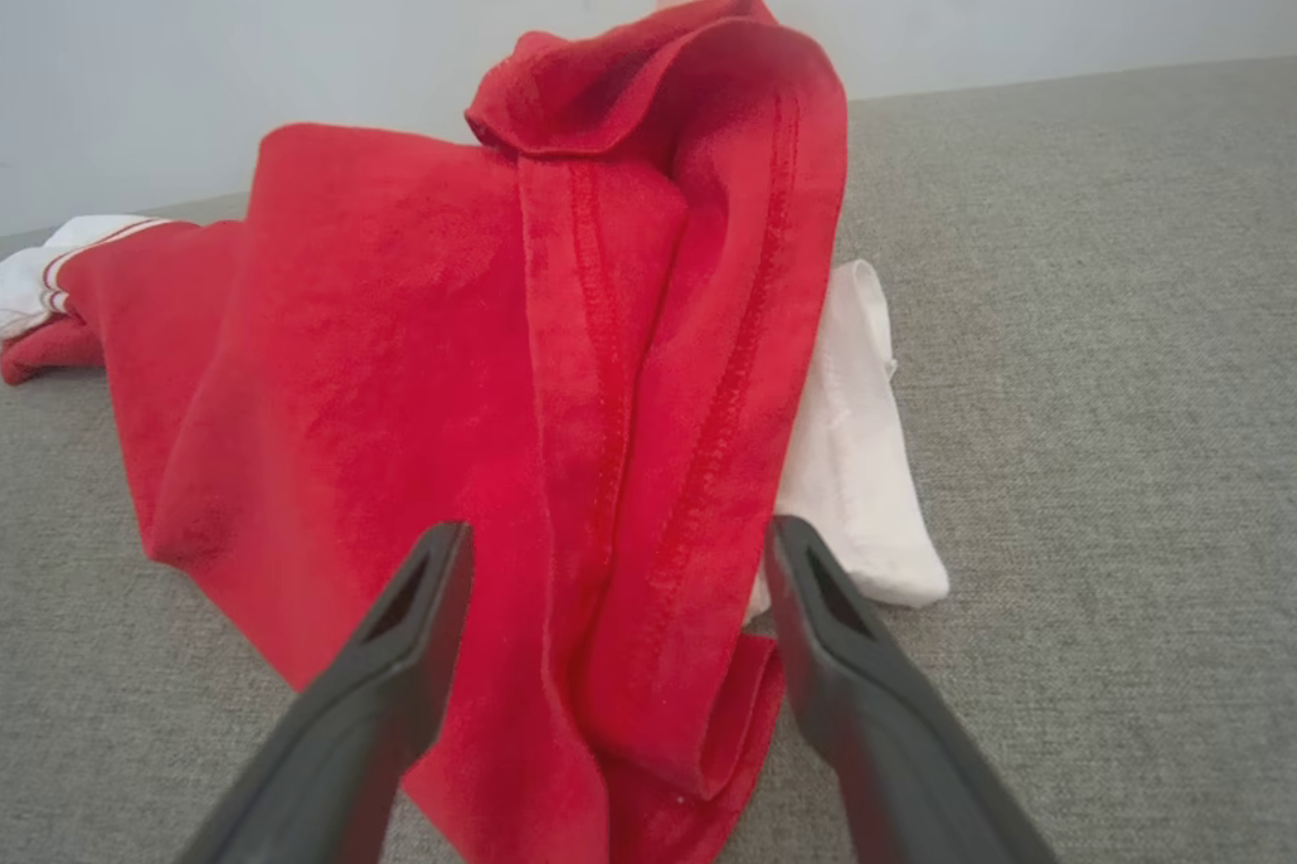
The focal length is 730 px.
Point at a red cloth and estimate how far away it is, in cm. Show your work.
Location: (487, 334)
Edge pixels: (289, 679), (844, 105)
Size in pixels = √((844 − 289)² + (679 − 105)²) = 798 px
Physical size ≈ 18.3 cm
Depth = focal length × physical size / size in pixels = 730 × 18.3 / 798 = 16.7 cm
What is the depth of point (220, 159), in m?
0.580
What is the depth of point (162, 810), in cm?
15.8
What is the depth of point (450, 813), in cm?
12.7
